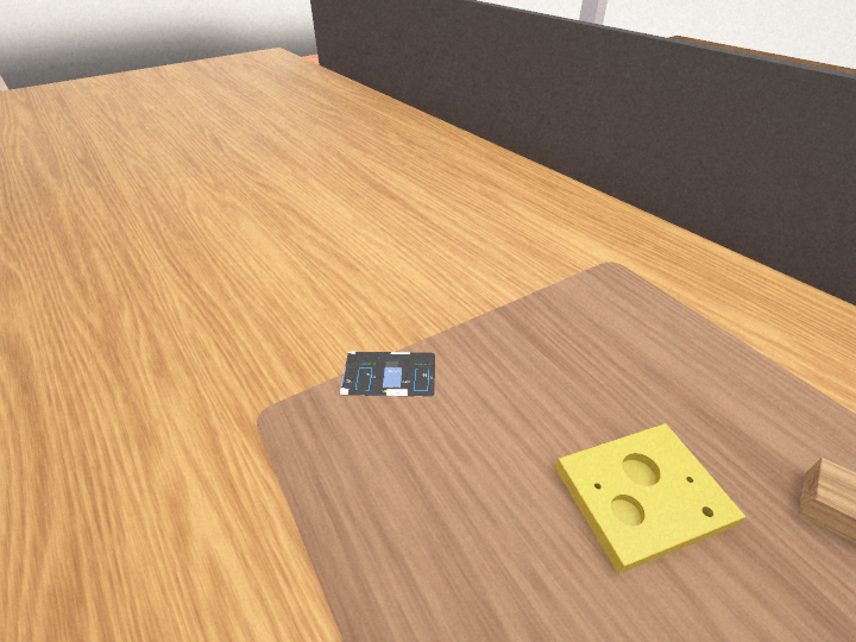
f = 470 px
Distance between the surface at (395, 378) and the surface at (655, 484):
22.8cm
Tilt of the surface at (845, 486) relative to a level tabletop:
0 deg
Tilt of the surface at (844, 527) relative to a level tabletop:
90 deg
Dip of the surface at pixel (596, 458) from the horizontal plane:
0 deg
